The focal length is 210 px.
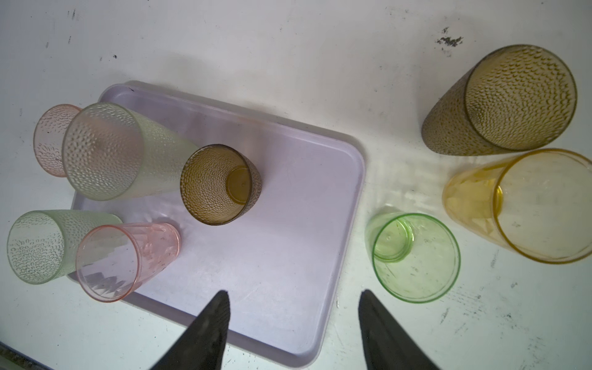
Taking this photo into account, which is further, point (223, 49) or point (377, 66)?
point (223, 49)

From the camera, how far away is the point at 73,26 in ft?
1.038

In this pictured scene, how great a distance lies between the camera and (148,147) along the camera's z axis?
0.569 ft

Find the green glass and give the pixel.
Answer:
(416, 259)

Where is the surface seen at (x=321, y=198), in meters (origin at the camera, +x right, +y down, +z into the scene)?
(0.034, 0.020, 0.264)

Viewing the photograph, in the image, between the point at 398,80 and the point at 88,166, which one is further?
the point at 398,80

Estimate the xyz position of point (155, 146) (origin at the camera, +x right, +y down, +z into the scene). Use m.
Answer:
(-0.122, -0.028, 0.182)

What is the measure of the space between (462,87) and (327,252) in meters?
0.204

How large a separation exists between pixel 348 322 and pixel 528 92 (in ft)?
0.934

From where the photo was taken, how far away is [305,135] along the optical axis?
10.47 inches

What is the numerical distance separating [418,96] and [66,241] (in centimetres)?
42.4

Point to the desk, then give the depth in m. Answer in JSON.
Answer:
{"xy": [288, 48], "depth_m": 0.277}

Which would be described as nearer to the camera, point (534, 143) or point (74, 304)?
point (534, 143)

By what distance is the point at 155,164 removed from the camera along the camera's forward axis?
18.4 centimetres

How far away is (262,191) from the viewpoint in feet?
0.895

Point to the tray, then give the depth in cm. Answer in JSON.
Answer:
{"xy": [288, 256], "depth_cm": 26.7}

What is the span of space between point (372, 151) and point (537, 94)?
0.142 meters

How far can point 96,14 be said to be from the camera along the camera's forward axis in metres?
0.312

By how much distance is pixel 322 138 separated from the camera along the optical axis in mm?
263

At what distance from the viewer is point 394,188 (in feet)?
0.845
